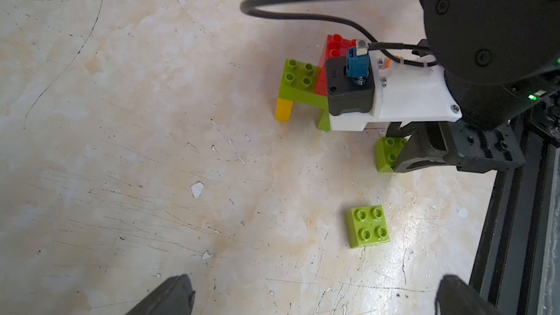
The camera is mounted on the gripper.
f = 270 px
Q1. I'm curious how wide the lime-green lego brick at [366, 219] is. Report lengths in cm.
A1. Around 4 centimetres.

